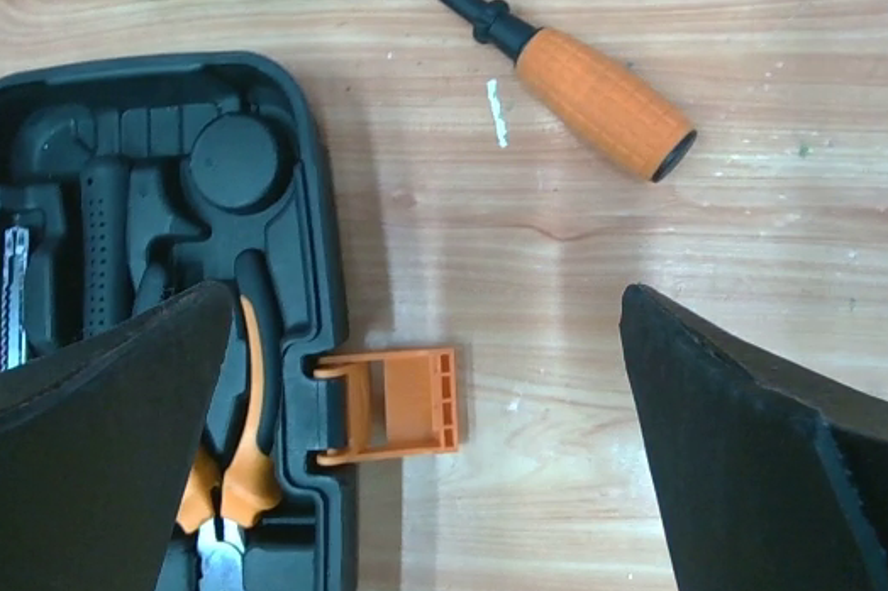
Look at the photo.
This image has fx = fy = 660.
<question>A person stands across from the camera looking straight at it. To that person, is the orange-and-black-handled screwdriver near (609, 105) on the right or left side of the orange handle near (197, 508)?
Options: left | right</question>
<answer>left</answer>
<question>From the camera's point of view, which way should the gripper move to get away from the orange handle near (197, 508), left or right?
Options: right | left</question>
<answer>right</answer>
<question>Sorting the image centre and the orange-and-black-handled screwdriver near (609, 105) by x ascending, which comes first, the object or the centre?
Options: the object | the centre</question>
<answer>the centre</answer>
